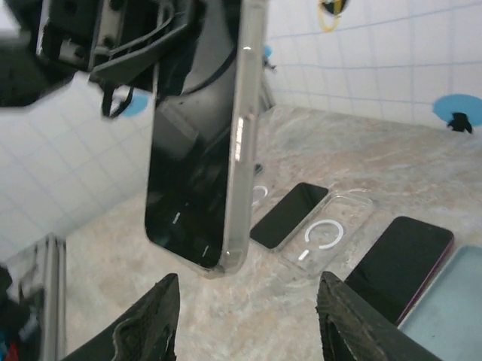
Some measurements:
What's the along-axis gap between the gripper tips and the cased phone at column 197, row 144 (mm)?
Approx. 47 millimeters.
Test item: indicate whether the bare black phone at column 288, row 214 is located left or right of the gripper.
Right.
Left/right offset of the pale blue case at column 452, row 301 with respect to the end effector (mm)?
205 millimeters right.
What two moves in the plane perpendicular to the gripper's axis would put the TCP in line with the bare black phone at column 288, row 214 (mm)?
65 millimeters right, then 185 millimeters down.
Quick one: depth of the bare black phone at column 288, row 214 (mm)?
Approx. 476 millimeters.
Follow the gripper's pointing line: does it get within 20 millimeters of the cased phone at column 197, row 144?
No.
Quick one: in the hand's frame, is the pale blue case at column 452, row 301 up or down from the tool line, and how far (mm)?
164 millimeters down.
